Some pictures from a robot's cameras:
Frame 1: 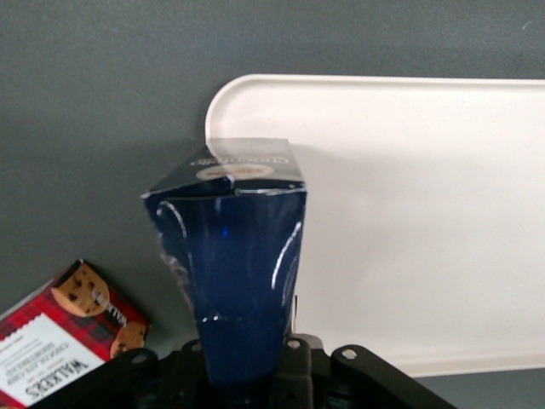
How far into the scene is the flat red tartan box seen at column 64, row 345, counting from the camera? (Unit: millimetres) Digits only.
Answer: 201
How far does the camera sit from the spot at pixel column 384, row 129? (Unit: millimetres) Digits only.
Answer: 226
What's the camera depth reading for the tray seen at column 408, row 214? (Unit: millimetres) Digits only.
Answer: 251
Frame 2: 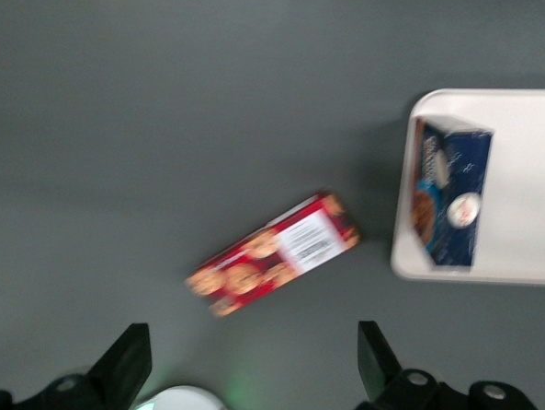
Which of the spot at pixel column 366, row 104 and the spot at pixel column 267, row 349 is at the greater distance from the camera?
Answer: spot at pixel column 267, row 349
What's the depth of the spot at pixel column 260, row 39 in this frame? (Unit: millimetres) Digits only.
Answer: 403
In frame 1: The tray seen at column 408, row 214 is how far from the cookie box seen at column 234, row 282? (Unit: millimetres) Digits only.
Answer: 203
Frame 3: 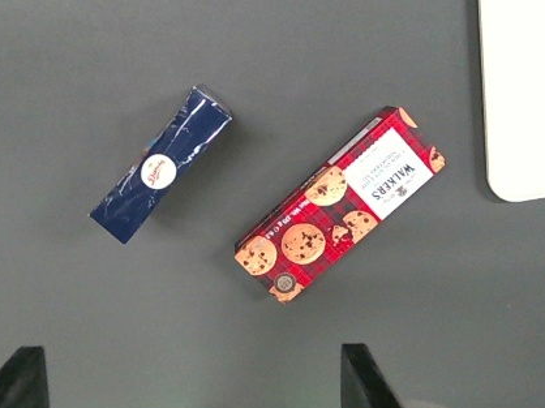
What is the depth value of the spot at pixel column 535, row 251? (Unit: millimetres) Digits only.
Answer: 608
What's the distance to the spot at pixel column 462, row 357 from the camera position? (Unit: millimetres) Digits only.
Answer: 639
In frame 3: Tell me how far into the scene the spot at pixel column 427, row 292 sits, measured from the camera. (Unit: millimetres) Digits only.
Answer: 611
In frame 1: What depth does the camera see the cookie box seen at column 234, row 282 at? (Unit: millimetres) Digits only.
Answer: 83
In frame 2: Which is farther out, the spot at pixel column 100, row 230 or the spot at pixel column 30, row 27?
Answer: spot at pixel column 100, row 230
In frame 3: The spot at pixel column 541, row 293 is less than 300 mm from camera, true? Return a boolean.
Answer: false
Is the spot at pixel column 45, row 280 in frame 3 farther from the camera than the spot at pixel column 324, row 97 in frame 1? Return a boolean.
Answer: true
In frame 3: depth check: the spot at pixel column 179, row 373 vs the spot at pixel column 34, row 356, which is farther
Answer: spot at pixel column 179, row 373
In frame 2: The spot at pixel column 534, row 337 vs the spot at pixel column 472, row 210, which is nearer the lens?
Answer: spot at pixel column 472, row 210
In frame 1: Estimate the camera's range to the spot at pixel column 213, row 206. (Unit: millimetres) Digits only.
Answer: 78
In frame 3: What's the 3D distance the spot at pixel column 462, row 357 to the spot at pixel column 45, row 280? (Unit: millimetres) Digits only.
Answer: 503
